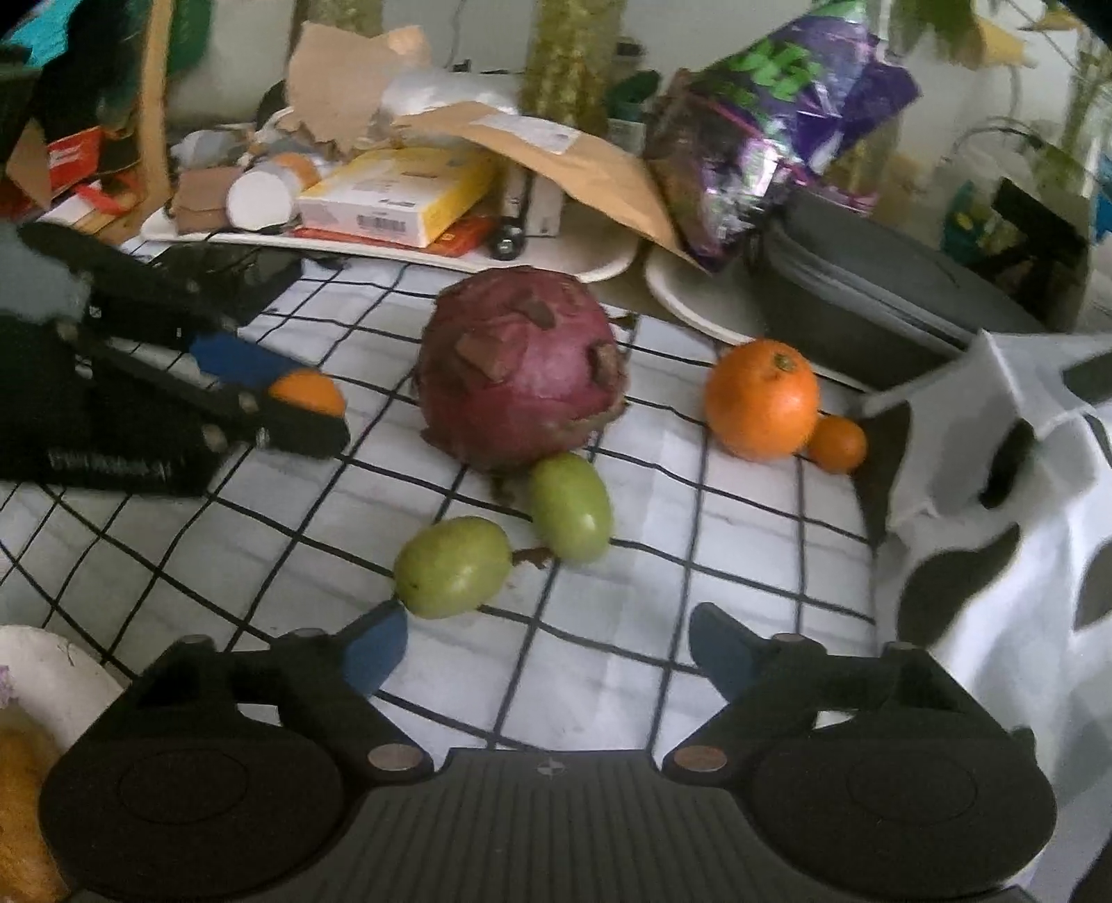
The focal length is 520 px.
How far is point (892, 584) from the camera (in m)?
0.170
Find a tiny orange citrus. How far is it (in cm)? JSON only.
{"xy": [838, 445], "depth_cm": 21.2}
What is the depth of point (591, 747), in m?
0.142
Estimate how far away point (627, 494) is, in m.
0.201
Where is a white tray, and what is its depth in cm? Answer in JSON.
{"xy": [431, 260], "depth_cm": 27.2}
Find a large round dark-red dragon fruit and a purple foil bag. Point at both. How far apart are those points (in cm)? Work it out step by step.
Large round dark-red dragon fruit: pixel (520, 367), depth ≈ 15.6 cm
Purple foil bag: pixel (785, 117), depth ≈ 22.5 cm
Offset across the image ≈ 23.1 cm
Depth offset = 22.5 - 15.6 = 6.9 cm
Total distance = √(offset across the image² + depth offset²) = √(23.1² + 6.9²) = 24.1 cm
